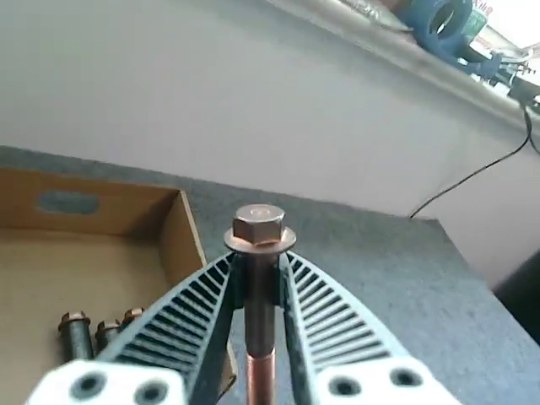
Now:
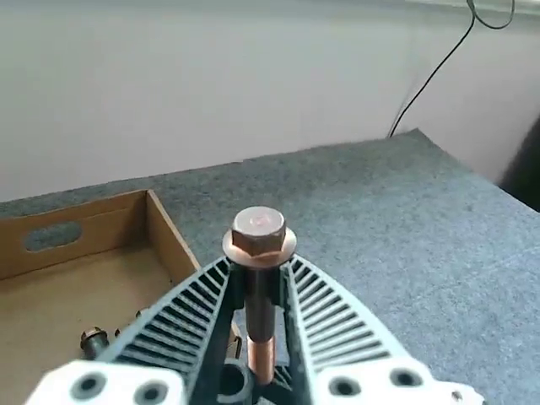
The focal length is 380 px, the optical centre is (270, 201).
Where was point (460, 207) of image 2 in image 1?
[463, 311]
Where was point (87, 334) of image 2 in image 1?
[70, 316]
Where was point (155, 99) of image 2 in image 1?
[212, 106]
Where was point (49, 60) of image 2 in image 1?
[131, 34]
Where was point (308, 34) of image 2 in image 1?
[373, 97]
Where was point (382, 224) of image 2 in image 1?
[386, 302]
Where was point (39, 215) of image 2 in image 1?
[67, 177]
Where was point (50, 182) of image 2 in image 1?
[80, 148]
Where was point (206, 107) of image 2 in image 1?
[255, 130]
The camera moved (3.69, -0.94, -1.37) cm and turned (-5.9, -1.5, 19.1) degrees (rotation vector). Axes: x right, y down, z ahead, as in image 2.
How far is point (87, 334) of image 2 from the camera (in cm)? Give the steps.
Match in image 1: (70, 316)
Lens distortion: small
With the camera's turn undone = (70, 316) rotated by (5.9, 1.5, -19.1) degrees = (129, 328)
Shift in x = 129 − 87 = 42 px
Pixels from centre = 129 − 270 = -141 px
Depth = (focal length × move right − pixels from centre × move ahead) / shift = (380 × 3.69 − (-141) × (-1.37)) / 42 = (1402.2 − 193.17) / 42 = 1209.03 / 42 = 28.8 cm
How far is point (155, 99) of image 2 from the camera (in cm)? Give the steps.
Match in image 1: (212, 106)
Lens distortion: small
With the camera's turn undone = (212, 106) rotated by (5.9, 1.5, -19.1) degrees = (185, 88)
Shift in x = 185 − 155 = 30 px
Pixels from centre = 185 − 270 = -85 px
Depth = (focal length × move right − pixels from centre × move ahead) / shift = (380 × 3.69 − (-85) × (-1.37)) / 30 = (1402.2 − 116.45) / 30 = 1285.75 / 30 = 42.9 cm
